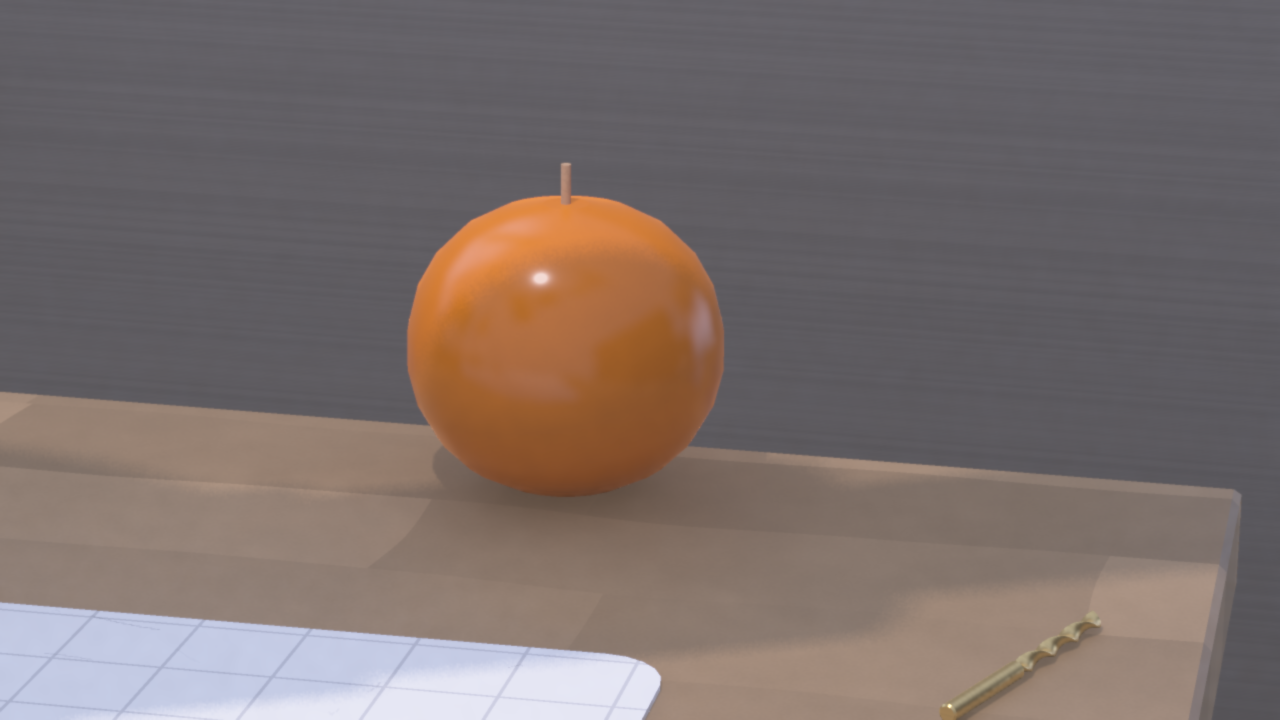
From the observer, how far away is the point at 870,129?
106.5 cm

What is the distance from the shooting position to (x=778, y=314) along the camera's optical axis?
108.9cm

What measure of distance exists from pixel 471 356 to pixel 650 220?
6.2cm

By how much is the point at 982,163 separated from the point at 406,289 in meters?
0.191

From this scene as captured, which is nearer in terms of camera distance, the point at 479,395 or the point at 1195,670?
the point at 1195,670

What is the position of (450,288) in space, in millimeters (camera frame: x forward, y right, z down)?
(865, -47, -18)

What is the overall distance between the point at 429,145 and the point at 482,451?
25.0cm

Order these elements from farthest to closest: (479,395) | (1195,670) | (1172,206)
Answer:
(1172,206), (479,395), (1195,670)

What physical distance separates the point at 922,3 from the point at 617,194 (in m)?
0.115

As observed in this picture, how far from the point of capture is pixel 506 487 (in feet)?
2.945

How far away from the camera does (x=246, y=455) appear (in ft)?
3.020

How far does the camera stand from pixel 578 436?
85.6cm

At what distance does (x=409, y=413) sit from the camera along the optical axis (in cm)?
112.6

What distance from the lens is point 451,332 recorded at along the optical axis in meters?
0.861

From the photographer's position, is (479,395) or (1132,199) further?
(1132,199)

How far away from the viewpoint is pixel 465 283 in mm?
861

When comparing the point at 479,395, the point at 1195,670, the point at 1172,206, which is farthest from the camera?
the point at 1172,206

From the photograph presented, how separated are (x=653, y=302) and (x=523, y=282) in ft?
0.107

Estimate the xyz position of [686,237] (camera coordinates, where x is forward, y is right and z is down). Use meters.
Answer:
(1.088, 0.015, -0.038)

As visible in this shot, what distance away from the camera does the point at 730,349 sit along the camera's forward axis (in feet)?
3.594

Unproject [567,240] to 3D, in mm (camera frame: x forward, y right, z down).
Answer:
(860, -18, -30)

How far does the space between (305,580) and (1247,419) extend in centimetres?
35.5
